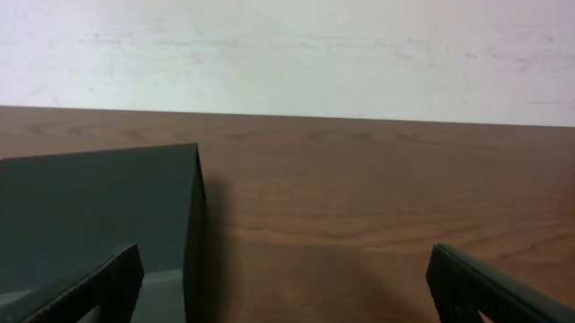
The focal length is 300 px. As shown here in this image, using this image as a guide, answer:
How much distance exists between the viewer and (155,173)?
0.945 ft

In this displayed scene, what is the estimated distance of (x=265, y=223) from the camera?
348mm

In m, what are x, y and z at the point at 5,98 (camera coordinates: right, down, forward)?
(-0.629, -0.140, 0.651)

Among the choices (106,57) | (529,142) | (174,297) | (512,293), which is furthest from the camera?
(106,57)

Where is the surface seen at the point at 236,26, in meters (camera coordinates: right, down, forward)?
(-0.091, -0.241, 0.530)

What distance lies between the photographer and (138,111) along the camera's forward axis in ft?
2.049

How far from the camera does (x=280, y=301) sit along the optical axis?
26.5 cm

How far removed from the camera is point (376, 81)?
56.7 cm

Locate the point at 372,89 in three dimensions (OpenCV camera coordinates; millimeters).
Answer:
(163, -138, 575)

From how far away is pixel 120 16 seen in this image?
1.766 feet

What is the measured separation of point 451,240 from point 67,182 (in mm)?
393

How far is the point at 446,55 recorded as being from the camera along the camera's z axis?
1.762ft

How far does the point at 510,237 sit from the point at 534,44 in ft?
1.271

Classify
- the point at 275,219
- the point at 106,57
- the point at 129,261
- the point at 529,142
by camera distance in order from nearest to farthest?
the point at 129,261 → the point at 275,219 → the point at 529,142 → the point at 106,57

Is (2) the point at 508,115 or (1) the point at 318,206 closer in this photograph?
(1) the point at 318,206

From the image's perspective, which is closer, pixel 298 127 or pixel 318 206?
pixel 318 206

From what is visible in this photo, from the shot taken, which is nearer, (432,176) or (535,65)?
(432,176)

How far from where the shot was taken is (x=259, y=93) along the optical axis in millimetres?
591

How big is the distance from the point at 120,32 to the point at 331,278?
0.569 meters

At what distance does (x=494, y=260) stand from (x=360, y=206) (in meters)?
0.146

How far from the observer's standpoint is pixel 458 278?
3.15 inches

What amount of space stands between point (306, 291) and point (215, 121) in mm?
399

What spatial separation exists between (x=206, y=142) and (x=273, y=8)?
0.843 feet
